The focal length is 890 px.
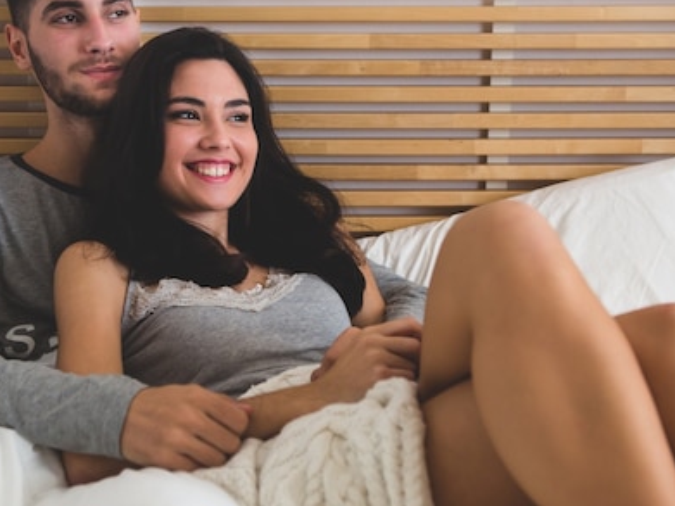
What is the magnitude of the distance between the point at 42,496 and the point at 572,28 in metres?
1.44

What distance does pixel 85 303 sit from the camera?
3.99ft

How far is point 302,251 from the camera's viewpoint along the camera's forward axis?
145cm

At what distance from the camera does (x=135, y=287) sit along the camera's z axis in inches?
50.8

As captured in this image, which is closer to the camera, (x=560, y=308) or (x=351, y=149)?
(x=560, y=308)

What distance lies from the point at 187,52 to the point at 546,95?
822mm

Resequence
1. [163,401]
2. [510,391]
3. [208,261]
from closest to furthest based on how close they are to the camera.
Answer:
[510,391] < [163,401] < [208,261]

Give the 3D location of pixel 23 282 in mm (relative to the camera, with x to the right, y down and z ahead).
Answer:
(-513, 48, 1419)

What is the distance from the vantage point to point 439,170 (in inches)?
74.6

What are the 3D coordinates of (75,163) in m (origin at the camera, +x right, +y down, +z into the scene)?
(-0.46, -0.16, 1.54)

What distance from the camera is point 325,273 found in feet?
4.76

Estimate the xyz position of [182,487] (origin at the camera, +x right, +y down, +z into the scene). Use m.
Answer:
(-0.15, 0.23, 0.88)

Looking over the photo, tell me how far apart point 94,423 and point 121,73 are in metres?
0.68

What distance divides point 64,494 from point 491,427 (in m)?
0.48

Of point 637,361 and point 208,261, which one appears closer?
point 637,361

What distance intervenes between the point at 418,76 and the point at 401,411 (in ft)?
3.63

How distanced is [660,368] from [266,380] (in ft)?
1.73

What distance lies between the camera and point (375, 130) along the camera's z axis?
1.89 meters

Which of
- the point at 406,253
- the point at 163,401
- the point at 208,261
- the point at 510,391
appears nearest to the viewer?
the point at 510,391

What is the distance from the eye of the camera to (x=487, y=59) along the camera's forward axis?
189 centimetres

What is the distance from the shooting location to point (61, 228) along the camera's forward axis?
1469 mm

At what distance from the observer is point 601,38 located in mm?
1883

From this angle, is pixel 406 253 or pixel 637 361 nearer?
pixel 637 361
